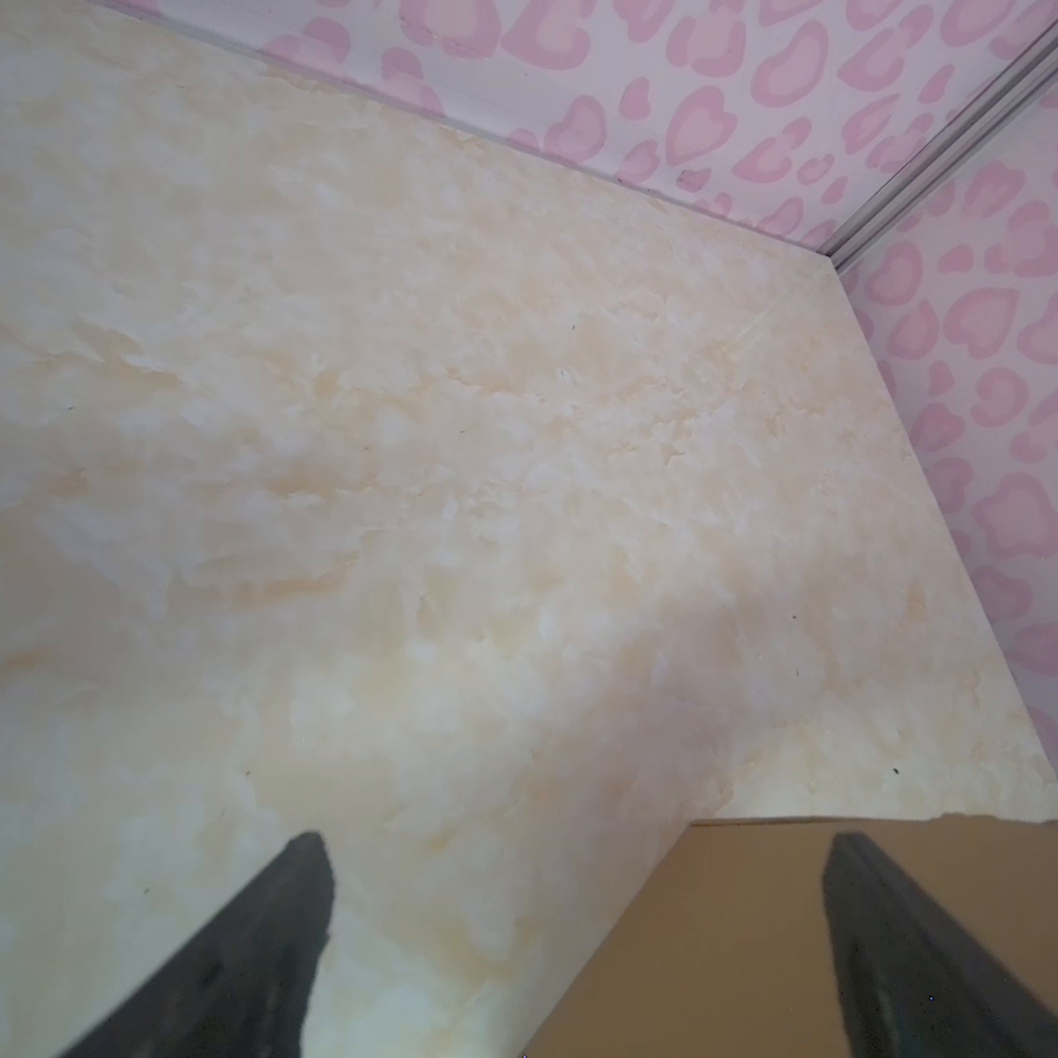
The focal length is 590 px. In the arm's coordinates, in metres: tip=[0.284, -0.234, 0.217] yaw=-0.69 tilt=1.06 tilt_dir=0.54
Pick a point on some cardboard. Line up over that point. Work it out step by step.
Cardboard: pixel (707, 975)
Spot straight below the gripper: (327, 867)
Offset right in the image ≈ 0.136 m
Offset up in the image ≈ -0.036 m
Image right, in the arm's axes = (cos(yaw), sin(yaw)) = (cos(-0.69), sin(-0.69)) = (0.771, -0.637)
Image up, in the arm's axes = (-sin(yaw), cos(yaw)) = (0.637, 0.771)
Move = offset right × image right + offset up × image up = 0.136 × (0.771, -0.637) + (-0.036) × (0.637, 0.771) = (0.082, -0.114) m
New position = tip + move = (0.284, -0.234) + (0.082, -0.114) = (0.366, -0.348) m
Length of the move = √(0.082² + (-0.114)²) = 0.140 m
Lined up before moving (within 0.02 m)? 0.140 ≥ 0.02, so no
